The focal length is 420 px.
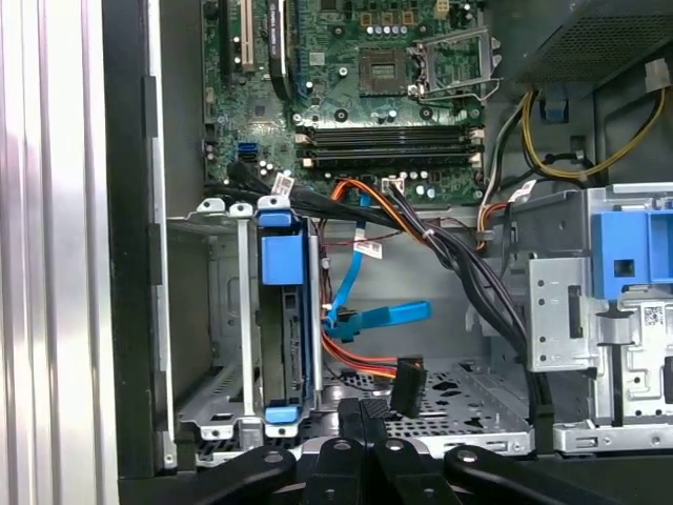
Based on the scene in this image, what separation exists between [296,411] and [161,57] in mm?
199

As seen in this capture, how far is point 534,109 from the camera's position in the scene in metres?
0.377

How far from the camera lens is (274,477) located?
10.1 centimetres

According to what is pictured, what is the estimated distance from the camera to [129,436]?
207mm

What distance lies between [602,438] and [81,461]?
0.423m

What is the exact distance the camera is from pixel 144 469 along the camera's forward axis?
0.682 feet

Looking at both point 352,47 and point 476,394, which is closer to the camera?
point 476,394

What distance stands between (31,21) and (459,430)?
0.499m

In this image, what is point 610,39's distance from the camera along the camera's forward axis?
272 millimetres

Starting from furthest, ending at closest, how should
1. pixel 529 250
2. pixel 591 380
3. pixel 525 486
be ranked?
pixel 529 250
pixel 591 380
pixel 525 486

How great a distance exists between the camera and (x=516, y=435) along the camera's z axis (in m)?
0.216

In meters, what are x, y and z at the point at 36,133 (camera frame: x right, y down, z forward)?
(-0.277, -0.116, 0.384)

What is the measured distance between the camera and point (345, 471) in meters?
0.102

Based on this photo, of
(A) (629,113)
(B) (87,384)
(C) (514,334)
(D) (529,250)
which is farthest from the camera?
(B) (87,384)

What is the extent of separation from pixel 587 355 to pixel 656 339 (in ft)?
0.127

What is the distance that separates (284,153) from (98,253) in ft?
0.646

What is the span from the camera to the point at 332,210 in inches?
11.96

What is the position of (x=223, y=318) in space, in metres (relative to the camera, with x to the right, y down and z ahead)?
(-0.100, 0.055, 0.379)

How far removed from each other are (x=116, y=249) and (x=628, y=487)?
11.32 inches

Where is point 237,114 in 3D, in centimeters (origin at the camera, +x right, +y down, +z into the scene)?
(-8.5, -12.5, 36.4)

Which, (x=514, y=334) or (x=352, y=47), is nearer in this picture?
(x=514, y=334)

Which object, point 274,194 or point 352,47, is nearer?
point 274,194

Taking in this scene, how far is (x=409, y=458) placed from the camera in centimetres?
10.7
